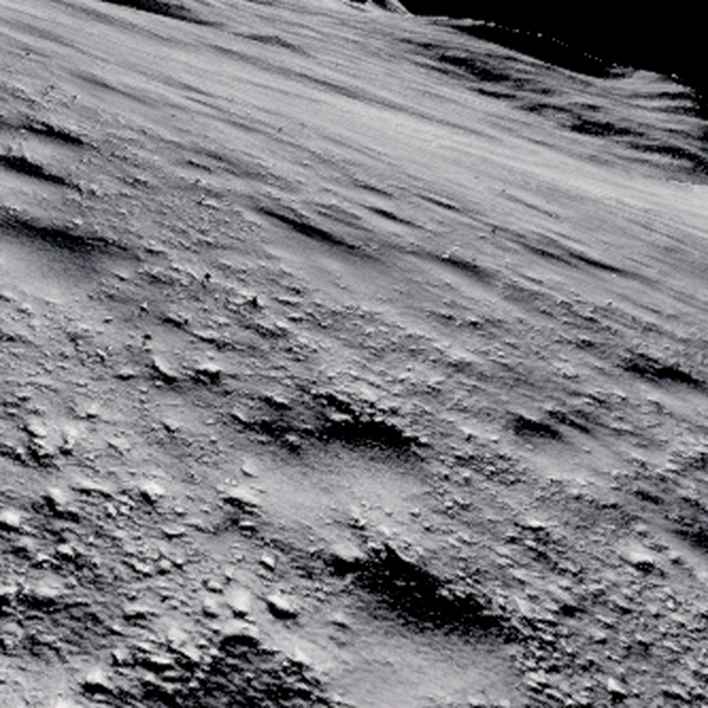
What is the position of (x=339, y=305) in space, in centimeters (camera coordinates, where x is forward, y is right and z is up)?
(489, -13, 33)

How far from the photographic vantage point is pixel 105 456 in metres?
2.52

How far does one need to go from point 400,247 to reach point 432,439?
11.3 feet

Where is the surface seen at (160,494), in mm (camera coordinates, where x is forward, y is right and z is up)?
(2464, -738, -534)

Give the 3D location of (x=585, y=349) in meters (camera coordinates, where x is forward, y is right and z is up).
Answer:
(6.20, 1.93, 0.00)

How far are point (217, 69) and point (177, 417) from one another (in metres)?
40.1

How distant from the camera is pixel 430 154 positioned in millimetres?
15128

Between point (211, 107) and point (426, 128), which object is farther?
point (426, 128)

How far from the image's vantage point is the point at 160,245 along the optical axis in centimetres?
455

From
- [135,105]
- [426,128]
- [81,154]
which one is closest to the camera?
[81,154]

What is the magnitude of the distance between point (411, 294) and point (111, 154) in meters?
2.85

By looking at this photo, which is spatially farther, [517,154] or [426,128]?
[517,154]

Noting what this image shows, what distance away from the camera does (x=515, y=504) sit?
3.45 m

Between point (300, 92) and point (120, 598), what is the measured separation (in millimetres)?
43122

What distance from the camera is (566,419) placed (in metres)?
4.66

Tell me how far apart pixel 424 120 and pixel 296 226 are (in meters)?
48.1

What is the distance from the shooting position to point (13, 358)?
282cm

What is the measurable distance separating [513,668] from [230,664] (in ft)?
3.54

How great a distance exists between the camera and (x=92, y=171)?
17.4ft

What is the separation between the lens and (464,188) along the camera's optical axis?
11671 mm

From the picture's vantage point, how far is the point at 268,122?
421 inches

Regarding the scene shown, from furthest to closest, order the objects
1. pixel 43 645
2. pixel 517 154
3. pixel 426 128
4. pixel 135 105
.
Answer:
1. pixel 517 154
2. pixel 426 128
3. pixel 135 105
4. pixel 43 645

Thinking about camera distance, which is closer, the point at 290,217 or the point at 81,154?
the point at 81,154
